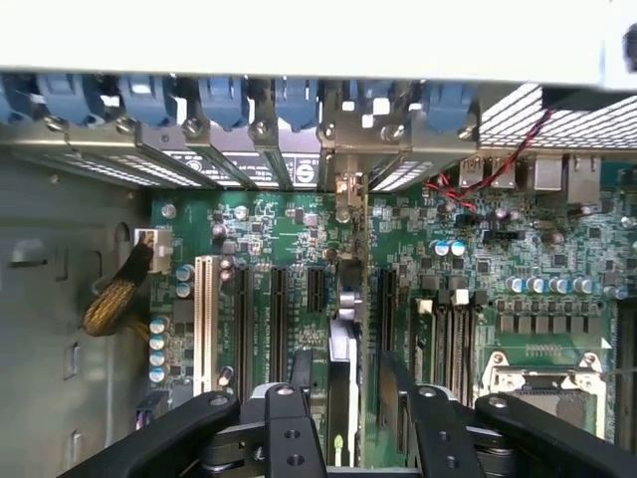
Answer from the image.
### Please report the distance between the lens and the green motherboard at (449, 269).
228 mm

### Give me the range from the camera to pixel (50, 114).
113 mm

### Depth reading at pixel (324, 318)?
227 mm

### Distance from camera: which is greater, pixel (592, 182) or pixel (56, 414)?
pixel (592, 182)

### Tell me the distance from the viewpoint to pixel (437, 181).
214 mm

